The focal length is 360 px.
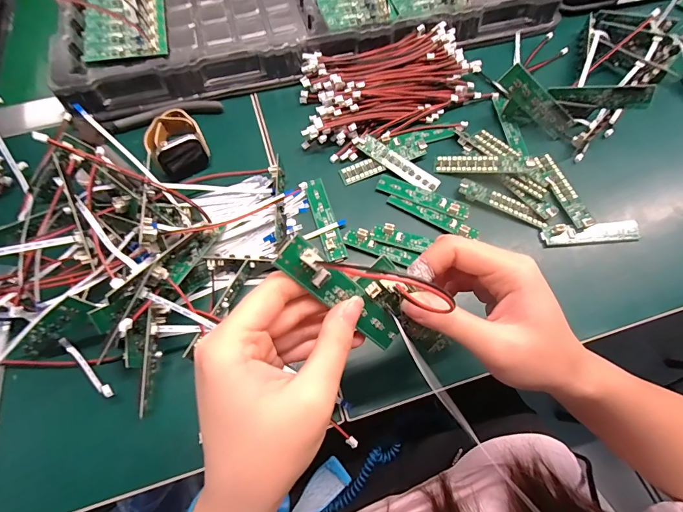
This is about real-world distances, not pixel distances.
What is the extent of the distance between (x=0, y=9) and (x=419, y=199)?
1.756 ft

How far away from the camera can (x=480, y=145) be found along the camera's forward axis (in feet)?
1.140

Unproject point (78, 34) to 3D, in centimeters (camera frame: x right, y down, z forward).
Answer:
(-28.4, -23.9, 39.1)

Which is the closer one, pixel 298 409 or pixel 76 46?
pixel 298 409

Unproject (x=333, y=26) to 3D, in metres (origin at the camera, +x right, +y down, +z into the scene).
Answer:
(-0.010, -0.256, 0.404)

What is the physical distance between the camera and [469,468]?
0.342m

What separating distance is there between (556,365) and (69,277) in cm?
32.1

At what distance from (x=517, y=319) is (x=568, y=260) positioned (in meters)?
0.170

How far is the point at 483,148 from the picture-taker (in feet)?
1.129

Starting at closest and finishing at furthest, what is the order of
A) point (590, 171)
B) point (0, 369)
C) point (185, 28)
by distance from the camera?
point (0, 369), point (590, 171), point (185, 28)

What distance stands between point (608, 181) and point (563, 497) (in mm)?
274

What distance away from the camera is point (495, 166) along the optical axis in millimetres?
329

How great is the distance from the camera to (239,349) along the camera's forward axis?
0.478 ft

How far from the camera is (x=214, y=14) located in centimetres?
42.8

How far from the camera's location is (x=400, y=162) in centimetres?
34.0

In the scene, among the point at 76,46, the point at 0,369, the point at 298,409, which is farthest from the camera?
the point at 76,46

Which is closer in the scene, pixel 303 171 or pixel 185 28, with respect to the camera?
pixel 303 171

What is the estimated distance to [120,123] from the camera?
1.175 feet

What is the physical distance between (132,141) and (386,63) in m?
0.267

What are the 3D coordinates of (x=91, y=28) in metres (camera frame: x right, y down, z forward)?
(-0.276, -0.252, 0.402)

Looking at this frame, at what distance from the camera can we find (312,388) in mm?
149

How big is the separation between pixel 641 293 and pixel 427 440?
22.8 centimetres
